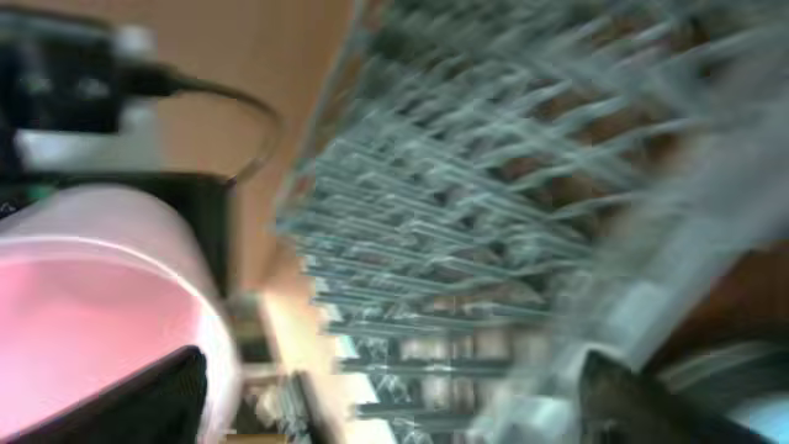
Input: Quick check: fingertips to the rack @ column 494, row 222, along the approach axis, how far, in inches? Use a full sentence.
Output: The approach depth from the fingertips to the rack @ column 494, row 222 is about 10.2 inches.
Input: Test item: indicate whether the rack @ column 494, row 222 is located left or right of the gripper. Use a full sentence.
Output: Relative to the gripper, the rack @ column 494, row 222 is on the right.
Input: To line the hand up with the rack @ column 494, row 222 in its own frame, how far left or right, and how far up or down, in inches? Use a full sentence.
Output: The in-plane displacement from the gripper axis to the rack @ column 494, row 222 amounts to 3.6 inches right and 3.2 inches down.
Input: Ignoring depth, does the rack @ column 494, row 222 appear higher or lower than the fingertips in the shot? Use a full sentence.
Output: The rack @ column 494, row 222 is higher in the shot.
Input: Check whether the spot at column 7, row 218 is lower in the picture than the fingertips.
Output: No.
